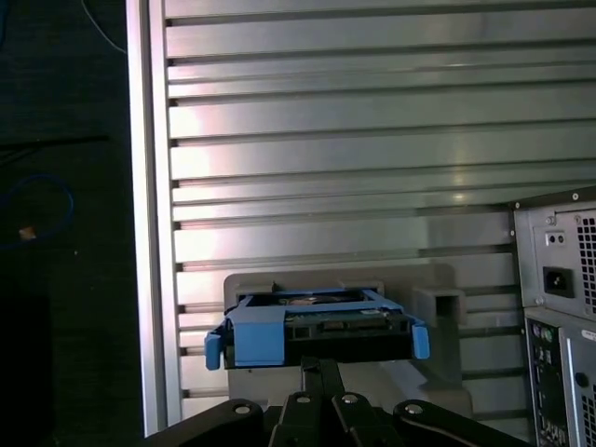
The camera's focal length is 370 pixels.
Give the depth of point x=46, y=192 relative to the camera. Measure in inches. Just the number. 45.5
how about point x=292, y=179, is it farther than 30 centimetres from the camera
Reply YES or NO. YES
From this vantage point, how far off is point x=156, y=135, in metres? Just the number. 0.352
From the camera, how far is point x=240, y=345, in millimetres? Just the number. 190
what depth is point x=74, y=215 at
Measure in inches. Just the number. 45.4
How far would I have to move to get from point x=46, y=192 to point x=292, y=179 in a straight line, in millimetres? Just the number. 1131
